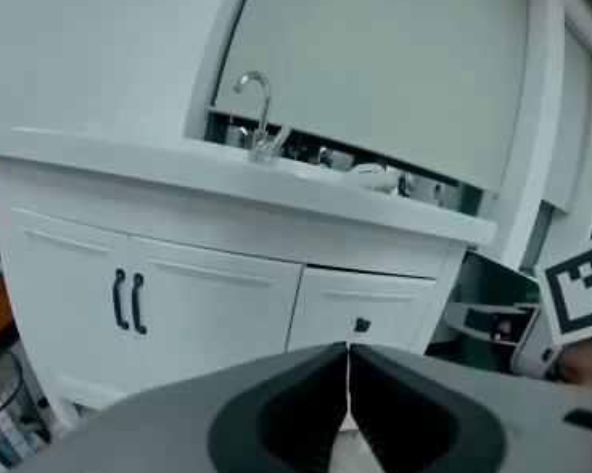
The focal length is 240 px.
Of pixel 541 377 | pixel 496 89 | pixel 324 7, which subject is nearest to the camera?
pixel 541 377

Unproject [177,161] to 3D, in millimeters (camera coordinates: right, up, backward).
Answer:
(-165, 100, -321)

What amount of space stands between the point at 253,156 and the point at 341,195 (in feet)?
1.555

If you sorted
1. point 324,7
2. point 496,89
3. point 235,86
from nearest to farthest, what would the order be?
1. point 235,86
2. point 324,7
3. point 496,89

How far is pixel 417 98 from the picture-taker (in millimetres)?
955

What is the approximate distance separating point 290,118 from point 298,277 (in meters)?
0.783

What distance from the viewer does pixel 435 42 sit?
0.868 meters

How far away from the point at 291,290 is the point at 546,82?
1743 millimetres

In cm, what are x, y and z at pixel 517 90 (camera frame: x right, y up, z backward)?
(128.9, 89.0, -93.7)

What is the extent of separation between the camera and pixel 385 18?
0.834 meters

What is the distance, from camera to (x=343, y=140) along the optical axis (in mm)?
1004

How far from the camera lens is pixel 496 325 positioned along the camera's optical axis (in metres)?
0.169

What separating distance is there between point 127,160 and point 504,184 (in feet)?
5.416

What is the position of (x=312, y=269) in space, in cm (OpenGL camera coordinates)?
(2.9, -5.8, -42.6)

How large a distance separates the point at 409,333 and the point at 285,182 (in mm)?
439

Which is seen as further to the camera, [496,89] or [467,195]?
[467,195]

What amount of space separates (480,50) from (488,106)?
0.330m

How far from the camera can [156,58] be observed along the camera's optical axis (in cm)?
69.4

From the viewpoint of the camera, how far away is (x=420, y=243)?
43.0 centimetres

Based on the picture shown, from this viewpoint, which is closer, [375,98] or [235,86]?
[235,86]

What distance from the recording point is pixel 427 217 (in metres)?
0.374

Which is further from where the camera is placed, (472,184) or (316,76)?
(472,184)

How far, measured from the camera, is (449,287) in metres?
0.470
